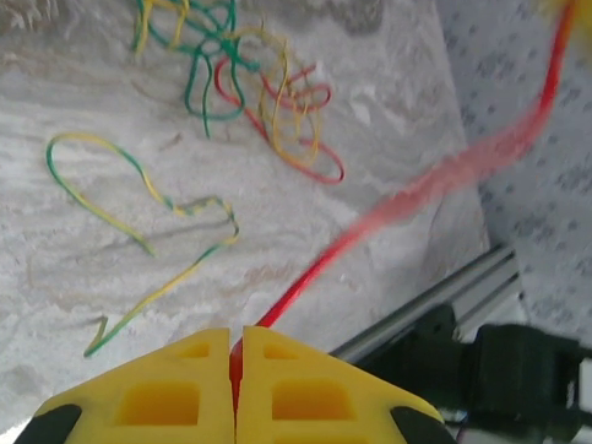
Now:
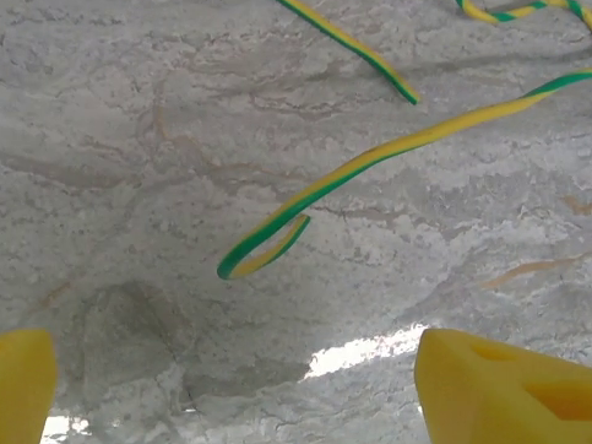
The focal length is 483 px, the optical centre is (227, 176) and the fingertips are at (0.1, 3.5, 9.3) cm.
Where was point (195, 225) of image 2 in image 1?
[50, 331]
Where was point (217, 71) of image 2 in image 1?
[59, 249]
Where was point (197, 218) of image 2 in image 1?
[51, 327]
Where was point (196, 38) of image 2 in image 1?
[48, 232]
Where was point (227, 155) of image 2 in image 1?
[65, 291]
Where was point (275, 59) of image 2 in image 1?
[88, 239]
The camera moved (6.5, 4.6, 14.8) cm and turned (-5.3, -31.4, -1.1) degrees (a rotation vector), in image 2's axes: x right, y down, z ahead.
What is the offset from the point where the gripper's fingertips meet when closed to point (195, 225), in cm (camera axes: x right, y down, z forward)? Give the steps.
Same point in image 1: (50, 331)
Lens distortion: small
Without the rotation = (50, 331) rotated by (5.3, 31.4, 1.1) degrees = (322, 276)
Disparity in x = 322 - 195 = 127 px
Pixels from centre = 322 - 227 = 95 px
Depth = (focal length · move right - pixels from centre · move ahead) / disparity = (483 · 6.5 - 95 · 14.8) / 127 = (3139.5 - 1406) / 127 = 1733.5 / 127 = 13.6 cm
Right of the camera = (x - centre x) · depth / focal length = (195 - 227) · 13.6 / 483 = -0.9 cm
Down from the camera = (y - centre y) · depth / focal length = (225 - 176) · 13.6 / 483 = 1.4 cm
From the fingertips = (right, down, depth) - fingertips = (-0.9, 1.4, 13.6) - (0.1, 3.5, 9.3) = (-1.0, -2.1, 4.3) cm
Between the fingers? no
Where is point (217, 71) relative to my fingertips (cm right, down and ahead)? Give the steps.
Same point in image 1: (59, 249)
Lens distortion: small
Without the rotation = (59, 249) rotated by (5.3, 31.4, 1.1) degrees = (331, 200)
Disparity in y = 200 - 71 = 129 px
Pixels from centre = 200 - 176 = 24 px
Depth = (focal length · move down - pixels from centre · move ahead) / disparity = (483 · 4.6 - 24 · 14.8) / 129 = (2221.8 - 355.2) / 129 = 1866.6 / 129 = 14.5 cm
Right of the camera = (x - centre x) · depth / focal length = (217 - 227) · 14.5 / 483 = -0.3 cm
Down from the camera = (y - centre y) · depth / focal length = (71 - 176) · 14.5 / 483 = -3.2 cm
From the fingertips = (right, down, depth) - fingertips = (-0.3, -3.2, 14.5) - (0.1, 3.5, 9.3) = (-0.4, -6.7, 5.2) cm
Between the fingers? no
